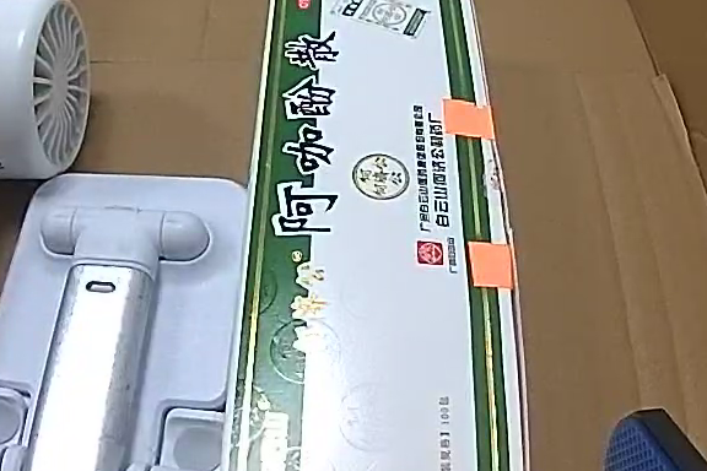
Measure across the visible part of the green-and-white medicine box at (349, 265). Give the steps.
True size ≈ 6.2 cm
Endpoints: (247, 265), (516, 265)
Size in the image = 516 - 247 = 269 px
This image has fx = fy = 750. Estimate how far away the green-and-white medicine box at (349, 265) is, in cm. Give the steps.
Depth = focal length * true size / size in the image = 750 * 6.2 / 269 = 17.3 cm
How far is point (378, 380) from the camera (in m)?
0.153
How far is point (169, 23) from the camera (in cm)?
27.5
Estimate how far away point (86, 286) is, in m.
0.181
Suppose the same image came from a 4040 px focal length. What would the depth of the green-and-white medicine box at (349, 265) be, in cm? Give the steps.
Depth = focal length * true size / size in the image = 4040 * 6.2 / 269 = 93.1 cm
